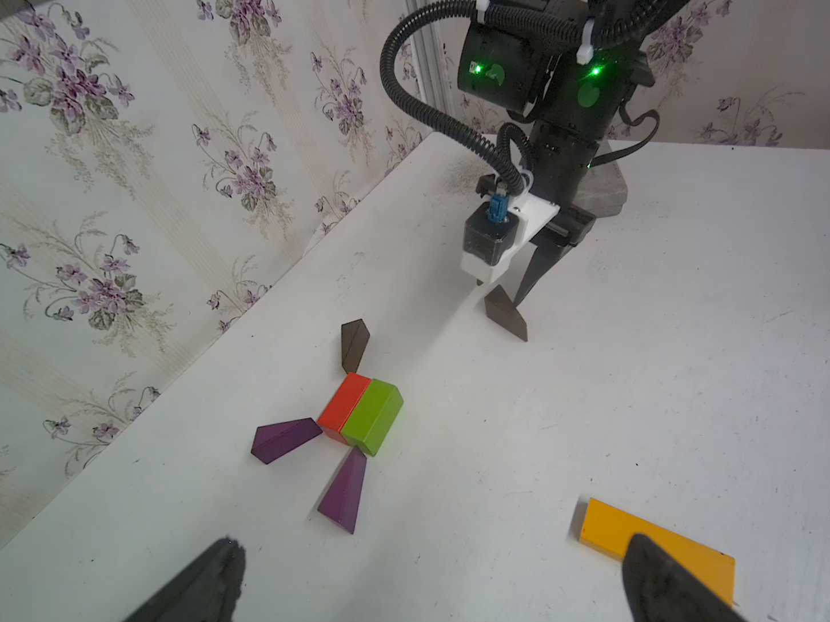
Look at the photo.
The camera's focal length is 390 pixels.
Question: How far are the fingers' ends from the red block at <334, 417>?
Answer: 29.1 cm

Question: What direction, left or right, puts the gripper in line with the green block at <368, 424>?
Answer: Left

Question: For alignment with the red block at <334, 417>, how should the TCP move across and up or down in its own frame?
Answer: 9.4 cm left and 14.4 cm down

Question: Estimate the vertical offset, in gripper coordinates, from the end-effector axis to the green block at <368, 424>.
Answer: 14.1 cm down

